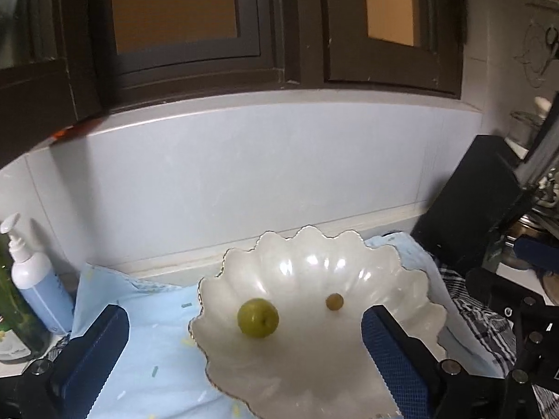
Is a finger opening of 4.4 inches wide enough for the round green fruit located at (258, 318)? -> Yes
Is the white scalloped bowl located at (295, 403) located up or down from the round green fruit located at (258, 318), as seen in the picture? -> down
Considering the location of the light blue cloth located at (156, 398), what displacement along the camera's left/right, up/down and forward/back would the small brownish fruit located at (334, 302) need to reach it? Measure in inches. Round it. -> 8 left, 4 down, 3 back
The white scalloped bowl located at (295, 403) stays put; if you carried the white pump bottle there, would you move it right or left across the image? -> right
Tell me the move, in the camera's own directions (left/right, up/down, forward/back), that brings the round green fruit located at (258, 318) to where the white pump bottle located at (33, 278) is. Measure in inches. Round it. -> 11 left, 2 up, 1 back
